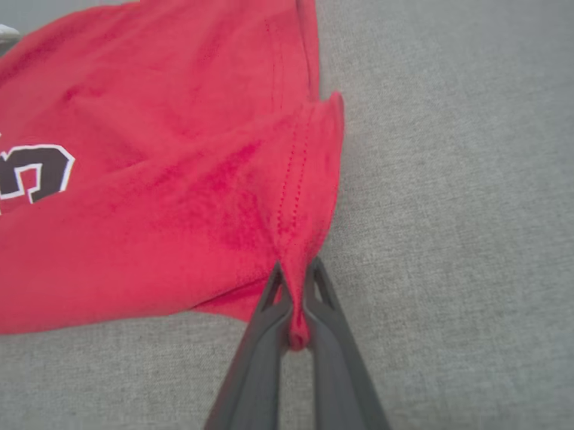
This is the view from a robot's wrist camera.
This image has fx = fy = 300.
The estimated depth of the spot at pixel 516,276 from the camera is 11 centimetres.
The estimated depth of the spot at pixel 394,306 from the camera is 11 centimetres.
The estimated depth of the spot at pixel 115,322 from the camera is 13 centimetres.
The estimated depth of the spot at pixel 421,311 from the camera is 11 centimetres.
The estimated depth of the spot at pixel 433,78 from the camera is 14 centimetres.
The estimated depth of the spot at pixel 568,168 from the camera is 12 centimetres.
